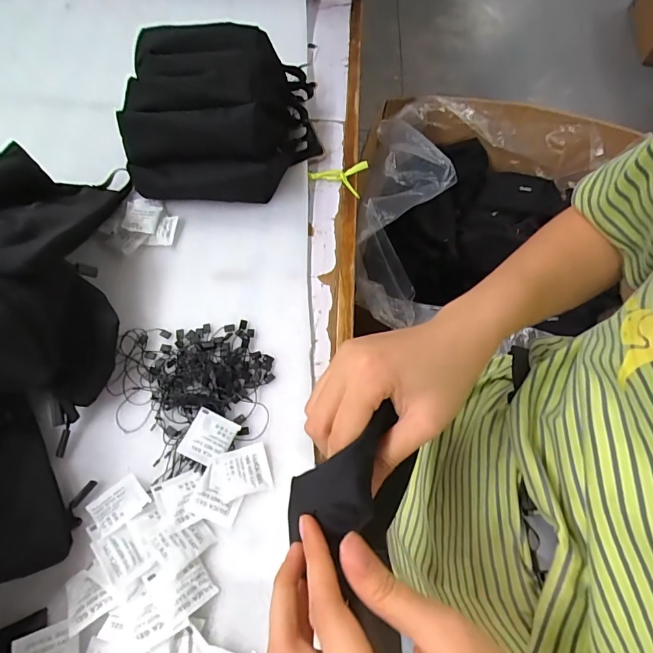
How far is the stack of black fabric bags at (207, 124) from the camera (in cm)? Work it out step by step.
Endpoints: (117, 115), (308, 115)
Real span: about 22.8 cm
Span in the image = 308 - 117 = 191 px
Focal length: about 410 px
Depth = focal length * real span / span in the image = 410 * 22.8 / 191 = 48.9 cm
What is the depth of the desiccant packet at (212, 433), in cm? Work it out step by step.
Endpoints: (221, 416), (194, 461)
Real span: about 4.6 cm
Span in the image = sqrt((221 - 194)^2 + (461 - 416)^2) = 52 px
Depth = focal length * real span / span in the image = 410 * 4.6 / 52 = 36.3 cm
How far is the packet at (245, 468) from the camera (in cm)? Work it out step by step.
Endpoints: (209, 484), (269, 464)
Real span: about 5.3 cm
Span in the image = sqrt((269 - 209)^2 + (484 - 464)^2) = 63 px
Depth = focal length * real span / span in the image = 410 * 5.3 / 63 = 34.5 cm
